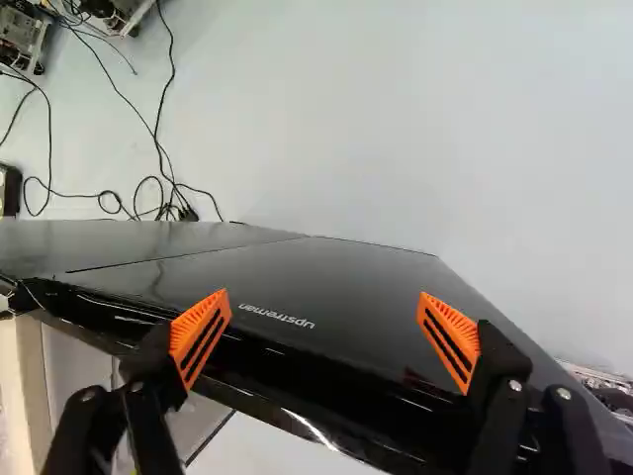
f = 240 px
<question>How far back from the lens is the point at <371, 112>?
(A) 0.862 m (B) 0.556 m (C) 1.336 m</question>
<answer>A</answer>
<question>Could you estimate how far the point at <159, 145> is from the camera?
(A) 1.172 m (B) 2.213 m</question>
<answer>A</answer>
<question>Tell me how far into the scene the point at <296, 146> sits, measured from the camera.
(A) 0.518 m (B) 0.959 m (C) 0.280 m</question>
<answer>B</answer>
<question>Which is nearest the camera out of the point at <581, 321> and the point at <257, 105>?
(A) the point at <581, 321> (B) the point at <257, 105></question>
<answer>A</answer>
